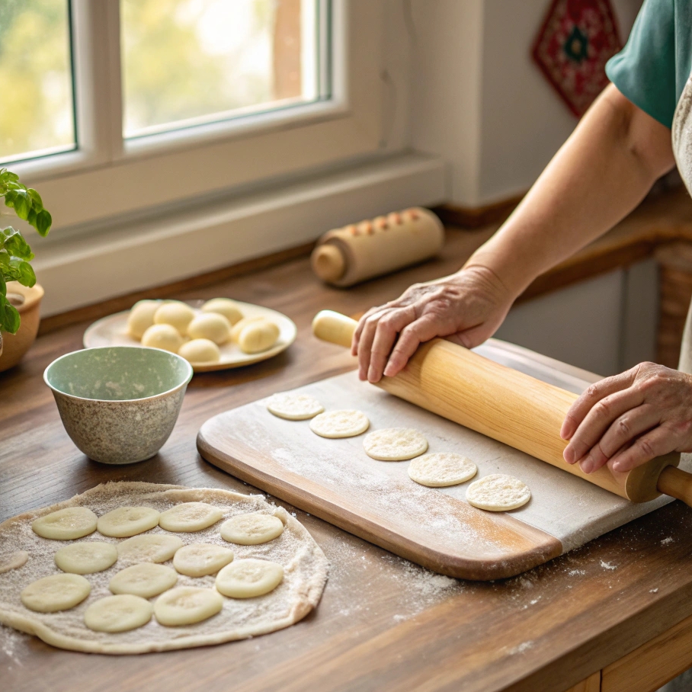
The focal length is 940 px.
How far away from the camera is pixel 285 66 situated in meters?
1.79

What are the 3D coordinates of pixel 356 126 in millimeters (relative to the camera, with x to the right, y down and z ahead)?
(21, -441, 1893)

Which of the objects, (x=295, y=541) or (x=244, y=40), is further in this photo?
(x=244, y=40)

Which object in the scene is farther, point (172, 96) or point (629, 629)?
point (172, 96)

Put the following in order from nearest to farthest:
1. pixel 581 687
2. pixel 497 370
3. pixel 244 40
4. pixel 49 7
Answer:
pixel 581 687, pixel 497 370, pixel 49 7, pixel 244 40

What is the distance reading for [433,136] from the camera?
6.51 ft

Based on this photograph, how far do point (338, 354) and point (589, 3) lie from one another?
1119mm

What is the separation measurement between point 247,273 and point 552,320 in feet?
2.07

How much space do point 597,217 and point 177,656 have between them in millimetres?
823

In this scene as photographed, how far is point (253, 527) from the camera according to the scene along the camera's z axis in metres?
0.90

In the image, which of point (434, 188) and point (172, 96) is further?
point (434, 188)

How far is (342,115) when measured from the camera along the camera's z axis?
1862 millimetres

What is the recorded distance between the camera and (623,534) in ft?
3.00

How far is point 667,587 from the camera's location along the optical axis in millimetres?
833

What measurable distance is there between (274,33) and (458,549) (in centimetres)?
120

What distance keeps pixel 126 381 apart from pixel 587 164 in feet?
2.17

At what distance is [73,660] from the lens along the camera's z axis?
74cm

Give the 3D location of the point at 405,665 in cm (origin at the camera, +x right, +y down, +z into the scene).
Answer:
(5, 25, 73)

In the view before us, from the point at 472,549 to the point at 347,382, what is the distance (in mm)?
392

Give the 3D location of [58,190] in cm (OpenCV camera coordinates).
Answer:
(-45, -24, 147)

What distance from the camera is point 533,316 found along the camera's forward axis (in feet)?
6.09

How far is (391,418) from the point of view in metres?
1.11

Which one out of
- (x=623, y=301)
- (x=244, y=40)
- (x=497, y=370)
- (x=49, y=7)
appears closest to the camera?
(x=497, y=370)
